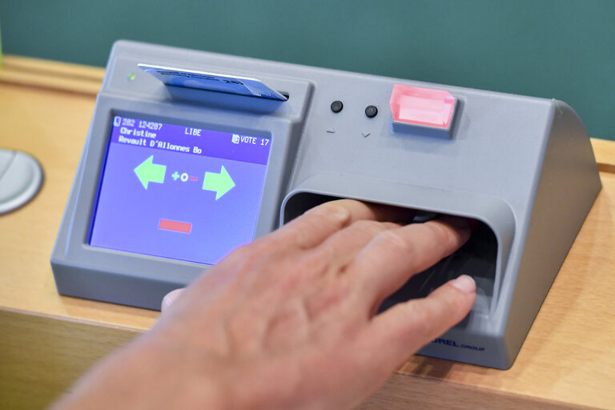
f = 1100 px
The span of the lcd screen @ column 179, row 190 from edge to edge is 2.9 in.
From the image, the width of the screen bezel @ column 167, row 116 is estimated at 3.3 in.
Size-wise, of the red button housing @ column 422, row 107 and the electronic voting device @ column 307, row 153, the bigger one is the electronic voting device.
